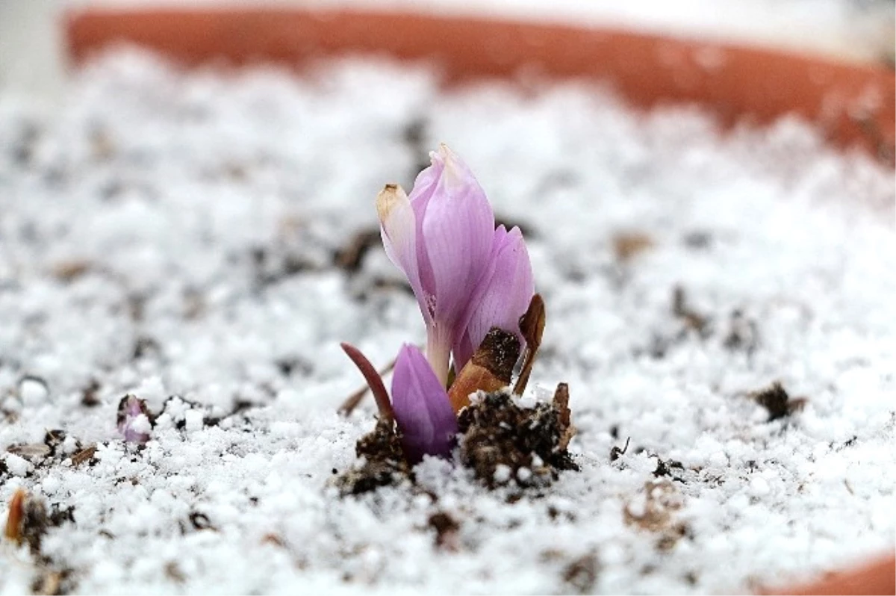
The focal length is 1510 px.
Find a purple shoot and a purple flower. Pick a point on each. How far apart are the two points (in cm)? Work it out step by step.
Purple shoot: at (421, 408), depth ≈ 31.0 cm
Purple flower: at (439, 247), depth ≈ 31.5 cm
Gap in the image plane ≈ 3.3 cm
Depth gap = 31.5 - 31.0 = 0.5 cm
Distance = √(gap in the image plane² + depth gap²) = √(3.3² + 0.5²) = 3.3 cm
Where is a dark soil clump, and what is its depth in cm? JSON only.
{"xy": [516, 439], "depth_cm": 31.3}
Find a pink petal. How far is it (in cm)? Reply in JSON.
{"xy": [455, 238], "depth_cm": 31.4}
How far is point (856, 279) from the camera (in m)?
0.426
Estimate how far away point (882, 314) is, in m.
0.403
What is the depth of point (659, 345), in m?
0.415
